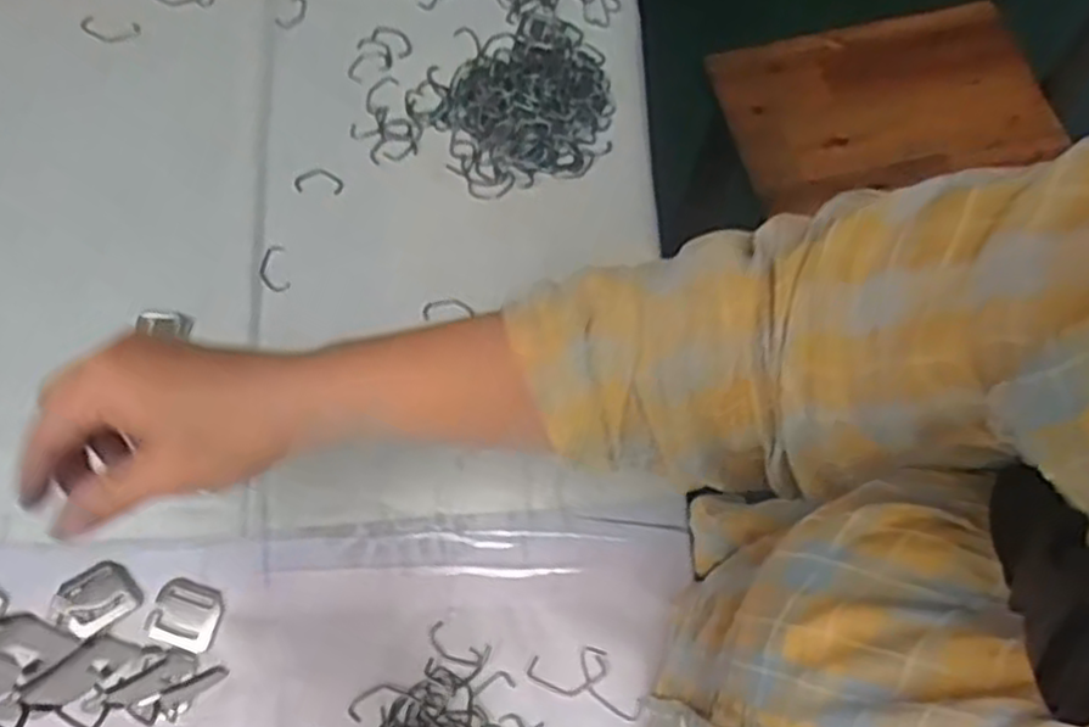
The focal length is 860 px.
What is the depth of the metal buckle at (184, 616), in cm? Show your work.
Edge pixels: (195, 581), (173, 648)
Physical size ~ 4.0 cm
Size in pixels = sqrt((195 - 173)**2 + (648 - 581)**2) = 71 px
Depth = focal length * physical size / size in pixels = 860 * 4.0 / 71 = 48.5 cm
